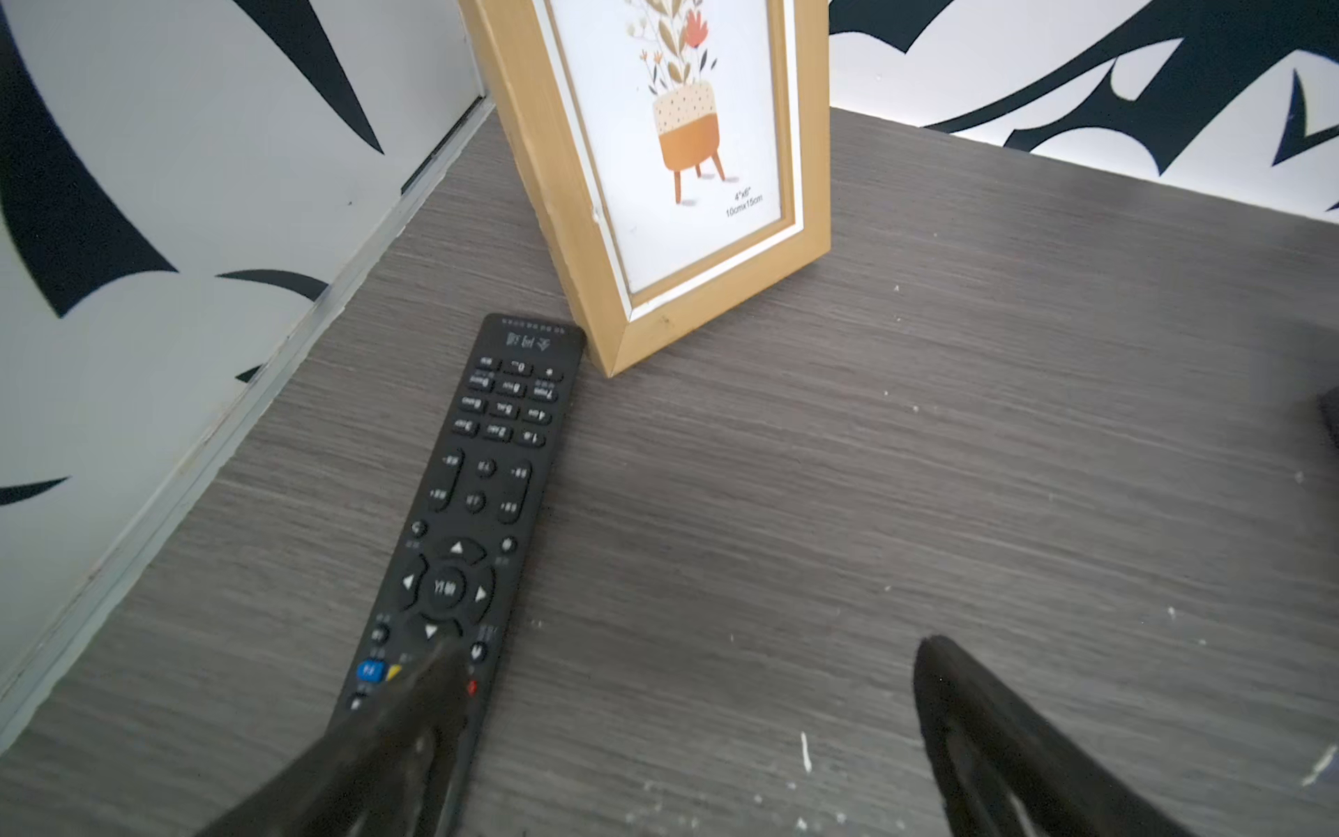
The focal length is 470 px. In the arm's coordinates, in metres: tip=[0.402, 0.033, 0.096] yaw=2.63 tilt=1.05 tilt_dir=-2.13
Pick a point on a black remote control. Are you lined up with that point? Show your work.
Black remote control: pixel (453, 573)
Spot straight below the gripper: (662, 693)
Gap right in the image: about -0.073 m
Gap up in the image: about 0.032 m
Image right, in the arm's axes = (cos(yaw), sin(yaw)) = (cos(2.63), sin(2.63)) = (-0.872, 0.490)
Image up, in the arm's axes = (-sin(yaw), cos(yaw)) = (-0.490, -0.872)
Move = gap right * image right + gap up * image up = -0.073 * (-0.872, 0.490) + 0.032 * (-0.490, -0.872) = (0.048, -0.064) m
Target = tip + move = (0.402, 0.033) + (0.048, -0.064) = (0.450, -0.031) m
Length of the move = sqrt(0.048^2 + (-0.064)^2) = 0.080 m
Lined up (within 0.02 m)? 0.080 >= 0.02, so no
